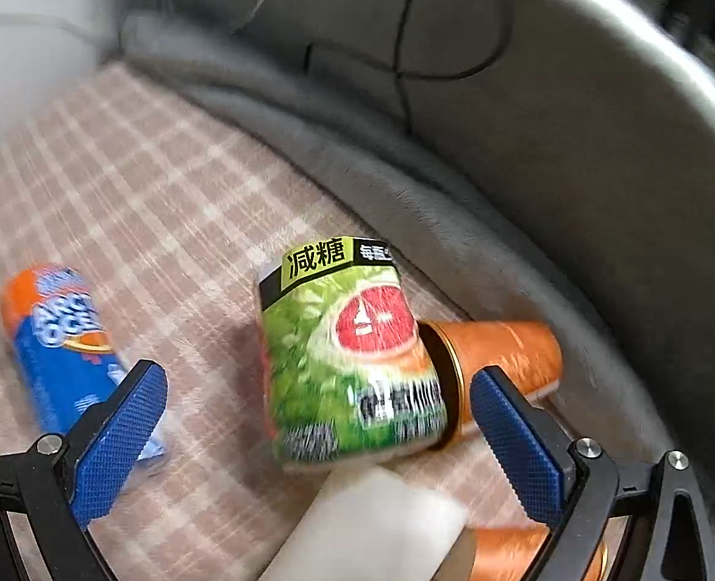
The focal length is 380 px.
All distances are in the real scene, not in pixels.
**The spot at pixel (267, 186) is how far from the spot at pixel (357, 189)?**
Roughly 6.7 cm.

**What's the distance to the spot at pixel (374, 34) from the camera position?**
Roughly 19.0 cm.

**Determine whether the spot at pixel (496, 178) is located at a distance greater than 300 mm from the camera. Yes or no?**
No.

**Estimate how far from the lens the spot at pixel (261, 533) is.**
Roughly 17.2 cm.

